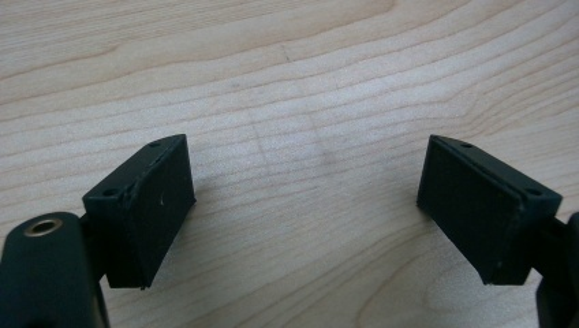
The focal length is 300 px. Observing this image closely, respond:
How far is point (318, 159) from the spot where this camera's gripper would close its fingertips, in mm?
27

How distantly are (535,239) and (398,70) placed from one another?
101 millimetres

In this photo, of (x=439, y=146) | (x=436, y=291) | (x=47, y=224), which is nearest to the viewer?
(x=47, y=224)

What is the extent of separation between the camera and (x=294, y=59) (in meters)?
0.147

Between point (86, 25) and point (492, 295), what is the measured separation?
0.222 m

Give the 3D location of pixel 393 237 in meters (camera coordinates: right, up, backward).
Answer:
(0.044, -0.031, -0.126)

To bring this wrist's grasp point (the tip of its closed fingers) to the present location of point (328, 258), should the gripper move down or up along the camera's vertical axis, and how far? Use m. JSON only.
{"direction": "down", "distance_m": 0.044}

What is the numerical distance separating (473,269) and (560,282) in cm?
6.5

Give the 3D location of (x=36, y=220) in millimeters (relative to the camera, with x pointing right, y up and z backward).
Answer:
(-54, -12, -63)

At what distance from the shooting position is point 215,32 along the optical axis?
14.8 centimetres

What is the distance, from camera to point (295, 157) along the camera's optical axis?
0.133 meters

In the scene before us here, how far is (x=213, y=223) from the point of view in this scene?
0.123 meters

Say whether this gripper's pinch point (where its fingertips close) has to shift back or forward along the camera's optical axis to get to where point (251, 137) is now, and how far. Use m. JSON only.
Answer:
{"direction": "forward", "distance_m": 0.026}

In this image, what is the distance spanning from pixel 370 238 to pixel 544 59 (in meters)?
0.136

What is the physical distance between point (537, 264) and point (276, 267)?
0.273 ft

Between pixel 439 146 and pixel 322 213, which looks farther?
pixel 322 213

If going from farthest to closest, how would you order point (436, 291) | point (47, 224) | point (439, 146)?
point (436, 291) → point (439, 146) → point (47, 224)

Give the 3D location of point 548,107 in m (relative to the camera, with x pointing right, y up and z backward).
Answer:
(0.129, 0.028, -0.147)

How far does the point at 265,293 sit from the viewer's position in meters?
0.117

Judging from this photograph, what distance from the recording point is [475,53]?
155mm

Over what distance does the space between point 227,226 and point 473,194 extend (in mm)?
89

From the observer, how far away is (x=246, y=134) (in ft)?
0.441

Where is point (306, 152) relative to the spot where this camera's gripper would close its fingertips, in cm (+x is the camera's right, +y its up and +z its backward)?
(0.3, 0.1, -2.6)

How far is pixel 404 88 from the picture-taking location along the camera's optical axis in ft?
0.480

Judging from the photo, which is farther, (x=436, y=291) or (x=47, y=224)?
(x=436, y=291)

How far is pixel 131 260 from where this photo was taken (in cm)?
7.0

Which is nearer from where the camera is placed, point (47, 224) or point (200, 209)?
point (47, 224)
